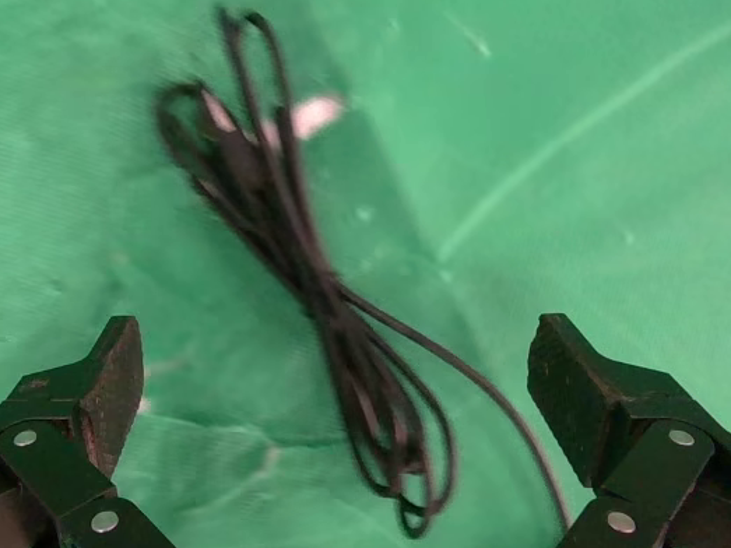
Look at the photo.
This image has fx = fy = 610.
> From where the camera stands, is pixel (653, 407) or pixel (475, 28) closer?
pixel (653, 407)
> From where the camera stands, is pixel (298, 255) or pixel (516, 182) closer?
pixel (298, 255)
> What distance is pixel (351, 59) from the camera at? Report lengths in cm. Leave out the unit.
17.5
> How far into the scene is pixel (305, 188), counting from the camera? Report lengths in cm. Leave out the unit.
16.3
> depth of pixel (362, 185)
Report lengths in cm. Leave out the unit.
17.3
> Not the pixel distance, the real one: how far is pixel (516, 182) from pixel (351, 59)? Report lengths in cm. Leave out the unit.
6.0
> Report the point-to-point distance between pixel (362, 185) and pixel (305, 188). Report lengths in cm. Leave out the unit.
1.8
